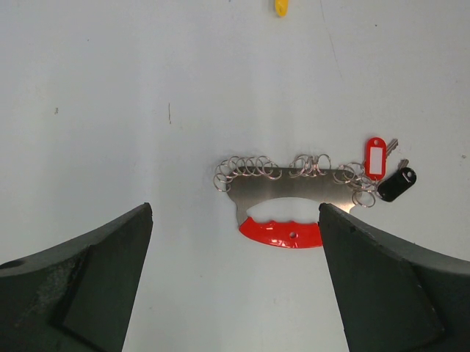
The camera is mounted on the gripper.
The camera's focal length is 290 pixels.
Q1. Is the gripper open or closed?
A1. Open, with its fingers apart

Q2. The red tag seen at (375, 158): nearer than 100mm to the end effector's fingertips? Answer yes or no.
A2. no

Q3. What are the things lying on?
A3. They are on a plain, pale grey-white surface with a few small marks.

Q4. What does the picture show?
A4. Two dark gripper fingers reach over a pale surface holding a grey metal plate with wire rings along its edge, a red curved piece, a red tag and a black fob, with a small yellow item at the top.

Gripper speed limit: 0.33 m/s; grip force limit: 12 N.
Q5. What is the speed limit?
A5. The gripper speed limit is 0.33 m/s.

